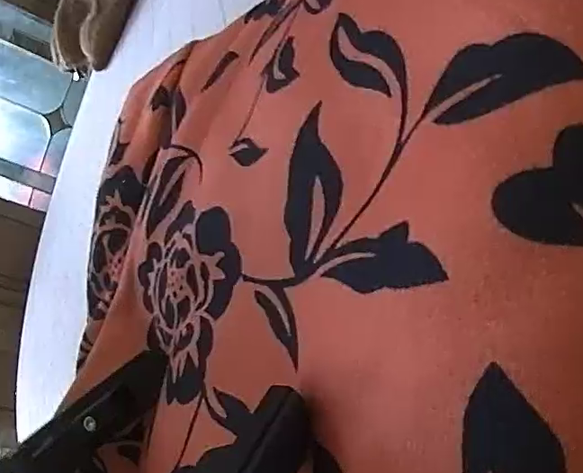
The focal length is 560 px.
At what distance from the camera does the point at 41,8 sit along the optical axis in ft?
3.363

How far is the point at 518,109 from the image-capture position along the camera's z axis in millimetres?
81

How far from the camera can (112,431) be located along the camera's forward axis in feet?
0.608

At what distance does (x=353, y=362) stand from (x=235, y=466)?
0.090 feet

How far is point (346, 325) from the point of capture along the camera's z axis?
100 millimetres

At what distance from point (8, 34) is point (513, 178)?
118.9 centimetres

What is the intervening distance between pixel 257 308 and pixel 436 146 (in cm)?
6.3

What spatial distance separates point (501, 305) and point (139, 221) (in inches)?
6.83

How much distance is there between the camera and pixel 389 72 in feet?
0.359

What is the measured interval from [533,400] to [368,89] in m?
0.073

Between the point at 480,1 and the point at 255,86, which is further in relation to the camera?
the point at 255,86

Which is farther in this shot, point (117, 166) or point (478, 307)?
point (117, 166)

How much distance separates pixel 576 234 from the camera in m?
0.072

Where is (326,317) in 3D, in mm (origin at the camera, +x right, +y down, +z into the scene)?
(6, 16, 106)

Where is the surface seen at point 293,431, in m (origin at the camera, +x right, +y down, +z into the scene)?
(-0.001, 0.036, 0.099)

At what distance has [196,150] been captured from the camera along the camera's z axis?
19.2 centimetres

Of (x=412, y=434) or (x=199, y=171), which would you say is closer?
(x=412, y=434)

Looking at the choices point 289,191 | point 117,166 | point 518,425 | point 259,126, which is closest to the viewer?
point 518,425

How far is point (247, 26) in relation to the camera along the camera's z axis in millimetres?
197

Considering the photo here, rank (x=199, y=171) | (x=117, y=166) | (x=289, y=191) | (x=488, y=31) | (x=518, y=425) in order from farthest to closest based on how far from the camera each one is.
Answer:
(x=117, y=166), (x=199, y=171), (x=289, y=191), (x=488, y=31), (x=518, y=425)

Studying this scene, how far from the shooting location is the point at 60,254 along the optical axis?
1.730 ft

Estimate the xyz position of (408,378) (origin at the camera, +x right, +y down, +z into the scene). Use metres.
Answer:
(0.017, 0.022, 0.082)

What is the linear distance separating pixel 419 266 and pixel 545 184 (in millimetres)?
24
